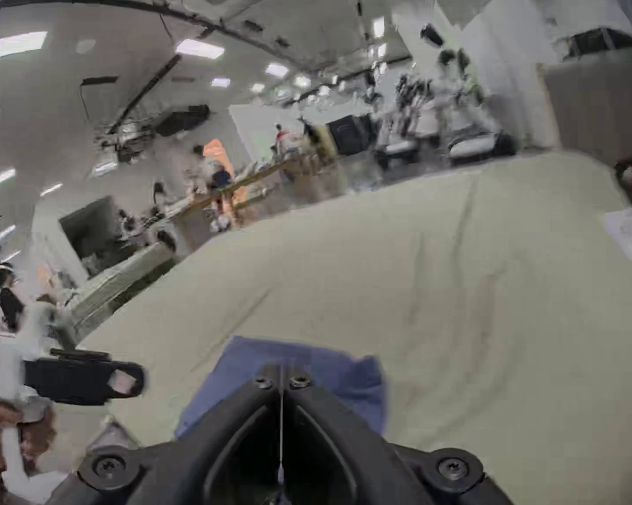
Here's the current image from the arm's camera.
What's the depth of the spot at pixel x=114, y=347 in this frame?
575 millimetres
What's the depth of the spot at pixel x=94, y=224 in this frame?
4970 millimetres
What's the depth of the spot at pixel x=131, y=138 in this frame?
5641 millimetres
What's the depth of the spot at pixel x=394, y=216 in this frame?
690 millimetres
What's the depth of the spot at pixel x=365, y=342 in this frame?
322 millimetres
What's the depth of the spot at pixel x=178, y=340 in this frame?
496 millimetres
